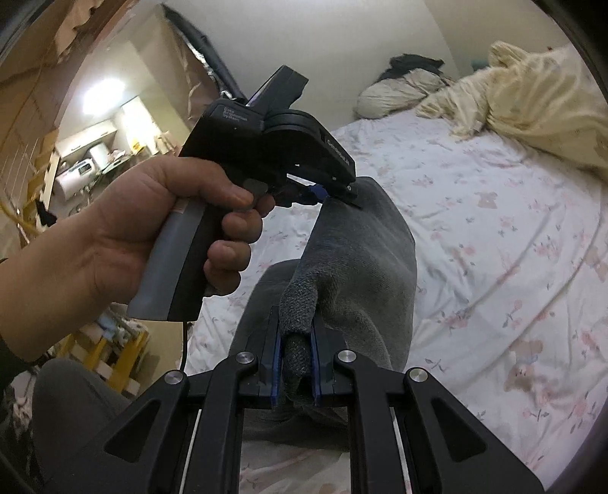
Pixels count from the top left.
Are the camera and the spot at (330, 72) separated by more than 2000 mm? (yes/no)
no
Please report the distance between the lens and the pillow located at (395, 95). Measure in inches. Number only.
42.3
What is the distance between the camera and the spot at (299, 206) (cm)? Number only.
67.7
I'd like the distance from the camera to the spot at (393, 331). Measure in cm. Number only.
14.8
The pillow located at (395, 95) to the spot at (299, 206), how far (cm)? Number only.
107.5
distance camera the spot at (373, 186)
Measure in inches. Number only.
8.3
